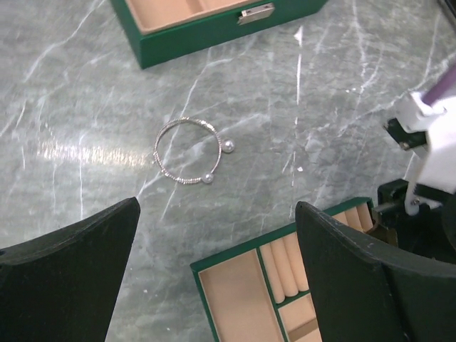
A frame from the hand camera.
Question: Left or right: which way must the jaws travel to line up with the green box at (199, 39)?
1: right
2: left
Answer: 2: left

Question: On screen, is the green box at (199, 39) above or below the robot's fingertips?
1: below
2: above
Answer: 2: above

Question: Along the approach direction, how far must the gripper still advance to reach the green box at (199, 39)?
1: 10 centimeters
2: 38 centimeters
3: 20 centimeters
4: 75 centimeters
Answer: 3: 20 centimeters

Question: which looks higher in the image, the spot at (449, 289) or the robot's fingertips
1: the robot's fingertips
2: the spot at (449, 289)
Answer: 1: the robot's fingertips

